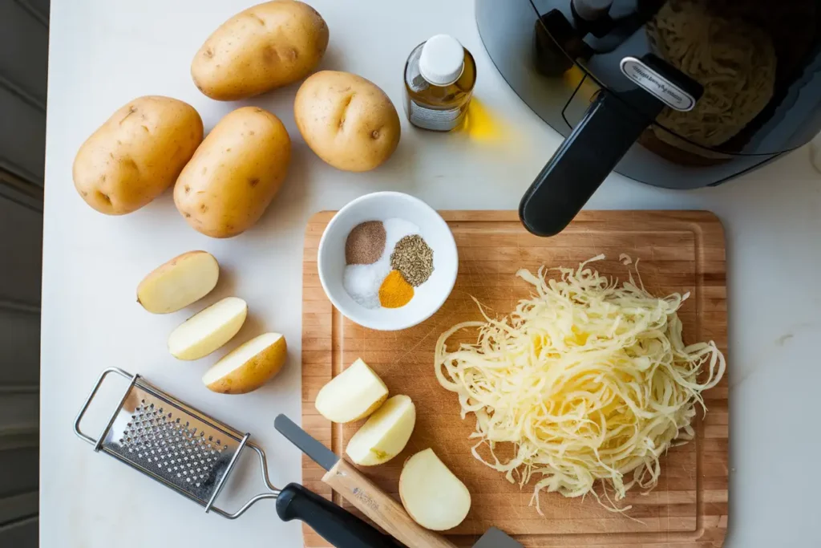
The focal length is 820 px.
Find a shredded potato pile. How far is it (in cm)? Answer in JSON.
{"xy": [580, 383], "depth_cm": 59.2}
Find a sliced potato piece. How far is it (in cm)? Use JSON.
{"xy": [248, 365], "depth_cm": 59.8}
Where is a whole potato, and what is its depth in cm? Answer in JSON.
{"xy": [233, 172], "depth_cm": 58.1}
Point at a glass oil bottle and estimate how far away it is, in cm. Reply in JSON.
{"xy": [438, 83], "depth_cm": 54.1}
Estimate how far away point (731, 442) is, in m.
0.642
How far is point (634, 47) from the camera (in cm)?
46.2
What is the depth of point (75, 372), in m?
0.634
